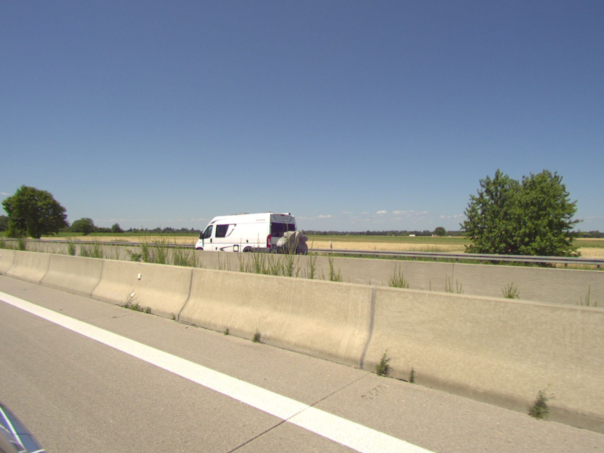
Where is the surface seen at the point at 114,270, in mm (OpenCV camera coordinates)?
(-3960, 900, 8330)

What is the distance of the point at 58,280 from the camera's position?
33.4ft

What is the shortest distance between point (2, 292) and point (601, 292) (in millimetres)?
12216

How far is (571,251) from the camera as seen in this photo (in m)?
21.6

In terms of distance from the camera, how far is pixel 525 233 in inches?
915

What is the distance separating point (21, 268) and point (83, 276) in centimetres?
499

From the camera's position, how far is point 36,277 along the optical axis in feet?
37.1

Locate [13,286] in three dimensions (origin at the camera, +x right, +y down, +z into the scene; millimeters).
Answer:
(-7741, 1577, 10643)

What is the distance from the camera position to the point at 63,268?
33.9 ft

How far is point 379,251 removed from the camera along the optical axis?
25.6m

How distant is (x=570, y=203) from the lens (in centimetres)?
2337

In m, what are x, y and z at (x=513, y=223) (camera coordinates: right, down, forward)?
(13.09, -0.17, 23.57)

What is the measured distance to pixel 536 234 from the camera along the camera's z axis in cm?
2333

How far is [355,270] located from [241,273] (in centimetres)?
298

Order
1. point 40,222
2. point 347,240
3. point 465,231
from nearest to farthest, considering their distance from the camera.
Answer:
point 347,240, point 465,231, point 40,222

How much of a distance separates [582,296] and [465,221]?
75.0 ft

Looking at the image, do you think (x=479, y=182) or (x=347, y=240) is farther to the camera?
(x=479, y=182)

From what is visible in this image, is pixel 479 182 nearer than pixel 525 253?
No

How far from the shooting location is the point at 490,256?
2112 centimetres

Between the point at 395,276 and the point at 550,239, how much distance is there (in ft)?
68.7

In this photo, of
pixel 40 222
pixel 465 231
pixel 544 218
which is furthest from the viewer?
pixel 40 222

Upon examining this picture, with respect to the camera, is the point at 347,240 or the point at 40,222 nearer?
the point at 347,240

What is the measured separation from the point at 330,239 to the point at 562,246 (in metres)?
15.3
